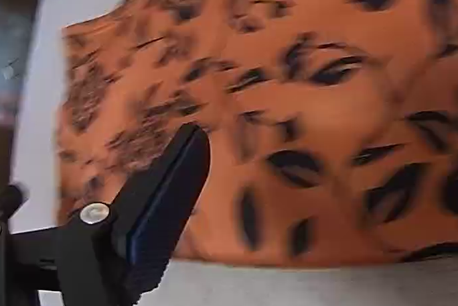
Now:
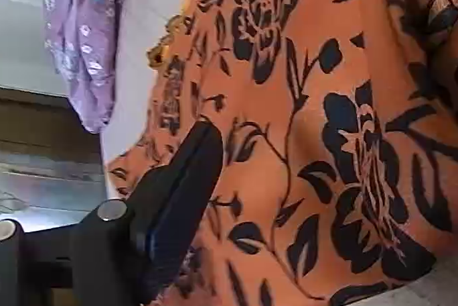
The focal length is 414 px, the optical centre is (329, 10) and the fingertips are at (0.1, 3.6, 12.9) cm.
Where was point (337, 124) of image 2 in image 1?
out of view
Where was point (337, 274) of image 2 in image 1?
[436, 228]
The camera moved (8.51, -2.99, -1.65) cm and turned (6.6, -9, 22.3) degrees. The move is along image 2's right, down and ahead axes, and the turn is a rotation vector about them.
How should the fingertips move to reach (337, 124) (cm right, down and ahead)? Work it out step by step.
In image 1: out of view, so can't triangulate
Estimated depth ≈ 14.2 cm
Right of the camera = (x - centre x) * depth / focal length = (337 - 329) * 14.2 / 414 = 0.3 cm
Down from the camera = (y - centre y) * depth / focal length = (124 - 10) * 14.2 / 414 = 3.9 cm
Offset = (right, down, depth) - fingertips = (0.3, 3.9, 14.2) - (0.1, 3.6, 12.9) = (0.2, 0.3, 1.3) cm
Is that point where the fingertips would close? maybe
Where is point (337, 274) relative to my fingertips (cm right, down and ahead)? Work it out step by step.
In image 1: (436, 228)
Lens distortion: too large to triangulate
Estimated depth ≈ 12.4 cm
Right of the camera ≈ 0.3 cm
Down from the camera ≈ 9.3 cm
Offset = (right, down, depth) - fingertips = (0.3, 9.3, 12.4) - (0.1, 3.6, 12.9) = (0.2, 5.7, -0.5) cm
Is that point where the fingertips would close? no
